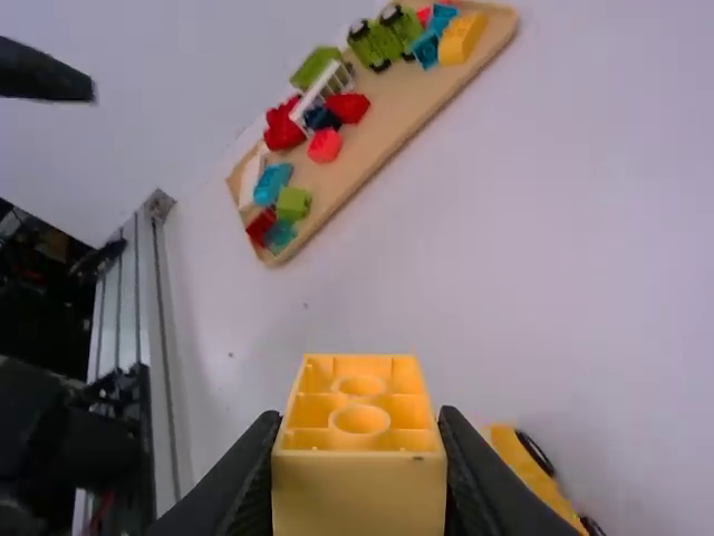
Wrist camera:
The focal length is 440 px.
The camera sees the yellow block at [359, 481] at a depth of 7.7 centimetres.
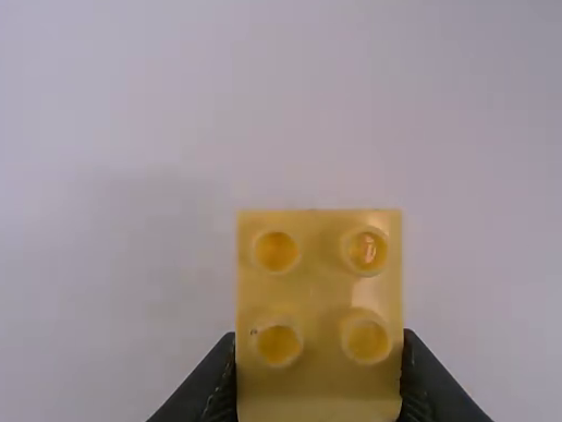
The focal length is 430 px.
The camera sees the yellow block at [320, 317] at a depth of 8.0 centimetres.
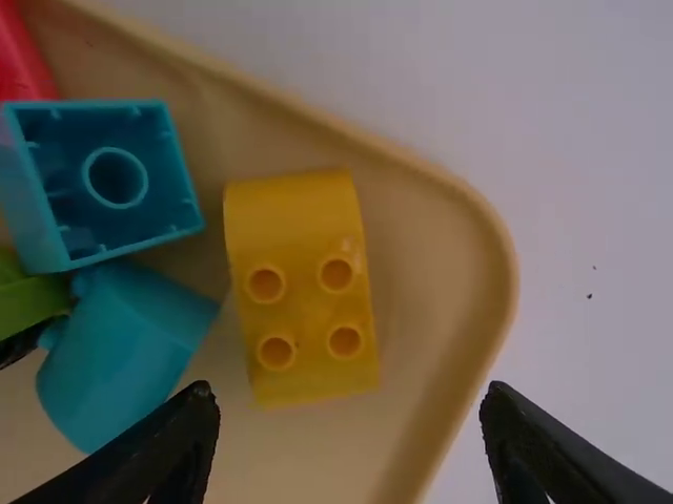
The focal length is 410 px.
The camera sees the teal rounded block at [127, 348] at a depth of 9.0 centimetres.
